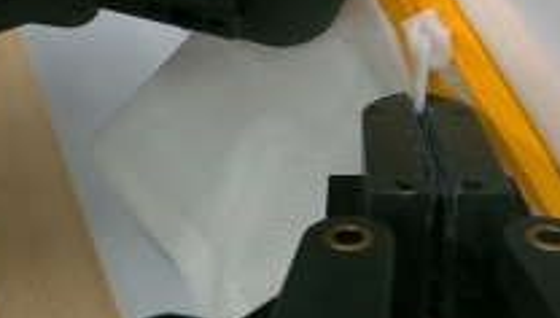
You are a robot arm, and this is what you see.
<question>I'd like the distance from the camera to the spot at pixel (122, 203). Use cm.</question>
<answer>Around 17 cm</answer>
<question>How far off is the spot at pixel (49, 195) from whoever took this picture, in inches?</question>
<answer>Around 8 in</answer>
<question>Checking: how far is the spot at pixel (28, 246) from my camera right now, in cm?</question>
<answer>Around 20 cm</answer>
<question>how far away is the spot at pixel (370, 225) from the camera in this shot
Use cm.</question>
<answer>Around 7 cm</answer>
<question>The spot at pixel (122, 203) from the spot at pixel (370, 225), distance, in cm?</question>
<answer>Around 11 cm</answer>
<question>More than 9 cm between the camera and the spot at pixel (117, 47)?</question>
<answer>Yes</answer>
